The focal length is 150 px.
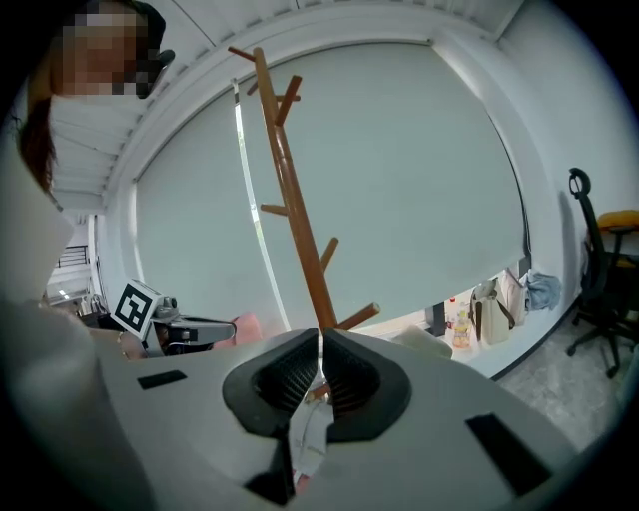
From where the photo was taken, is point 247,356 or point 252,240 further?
point 252,240

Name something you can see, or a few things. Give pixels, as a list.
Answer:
- pale backpack strip (308, 429)

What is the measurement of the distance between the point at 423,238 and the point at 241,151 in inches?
43.51

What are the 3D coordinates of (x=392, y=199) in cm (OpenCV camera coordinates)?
(33.6, -26.0, 64.2)

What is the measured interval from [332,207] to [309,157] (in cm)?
29.0

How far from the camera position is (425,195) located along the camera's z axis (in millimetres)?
616

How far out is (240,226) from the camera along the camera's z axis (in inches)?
30.14

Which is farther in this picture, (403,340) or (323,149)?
(323,149)

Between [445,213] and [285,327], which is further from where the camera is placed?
[285,327]

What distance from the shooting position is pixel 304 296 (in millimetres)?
745

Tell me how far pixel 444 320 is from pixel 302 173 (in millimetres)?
1140

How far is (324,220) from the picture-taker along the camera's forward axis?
2.278ft

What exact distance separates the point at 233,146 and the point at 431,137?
1.145 m

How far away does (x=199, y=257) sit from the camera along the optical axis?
2.721 ft

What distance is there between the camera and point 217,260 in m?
0.807

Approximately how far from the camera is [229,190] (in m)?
0.760

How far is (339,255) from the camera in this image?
2.302ft

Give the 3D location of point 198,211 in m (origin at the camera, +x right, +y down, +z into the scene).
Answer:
(-0.796, -0.284, 0.804)
